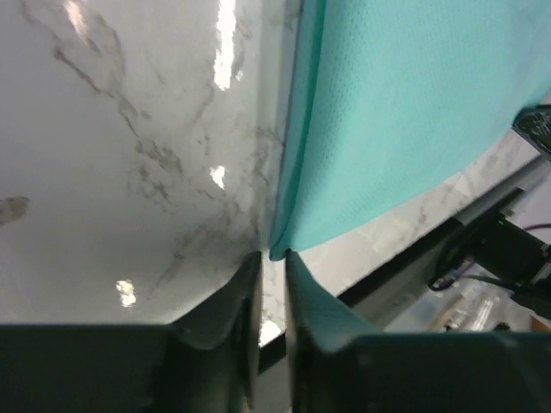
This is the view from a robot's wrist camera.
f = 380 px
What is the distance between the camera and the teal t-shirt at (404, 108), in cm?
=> Around 14.8 centimetres.
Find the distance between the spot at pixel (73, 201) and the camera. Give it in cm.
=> Looks like 8.3 centimetres.
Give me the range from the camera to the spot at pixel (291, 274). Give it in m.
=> I'd say 0.121 metres.
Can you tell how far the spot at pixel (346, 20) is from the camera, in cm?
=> Somewhere near 10.0 centimetres.
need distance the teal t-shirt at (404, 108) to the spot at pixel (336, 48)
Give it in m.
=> I'd say 0.056 metres.
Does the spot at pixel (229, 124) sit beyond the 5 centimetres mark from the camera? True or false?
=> True
